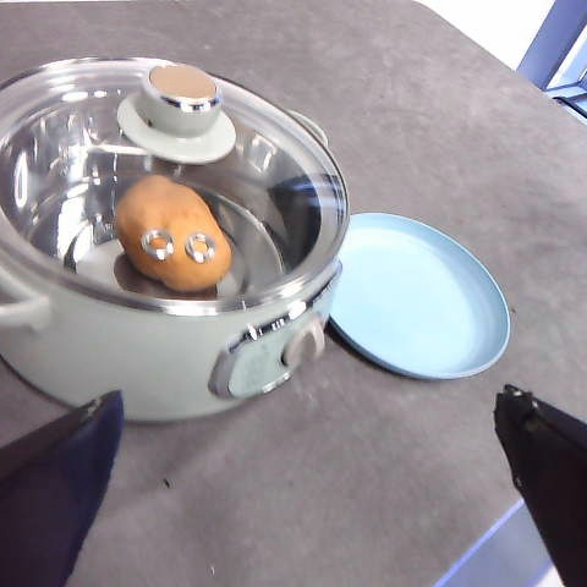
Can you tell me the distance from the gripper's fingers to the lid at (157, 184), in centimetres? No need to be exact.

31

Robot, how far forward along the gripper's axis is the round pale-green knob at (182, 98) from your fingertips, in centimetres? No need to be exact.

22

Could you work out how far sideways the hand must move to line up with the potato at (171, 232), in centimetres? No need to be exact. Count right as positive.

-9

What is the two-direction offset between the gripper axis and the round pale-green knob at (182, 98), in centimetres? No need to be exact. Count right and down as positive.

[-7, -7]

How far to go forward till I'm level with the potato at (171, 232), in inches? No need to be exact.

10

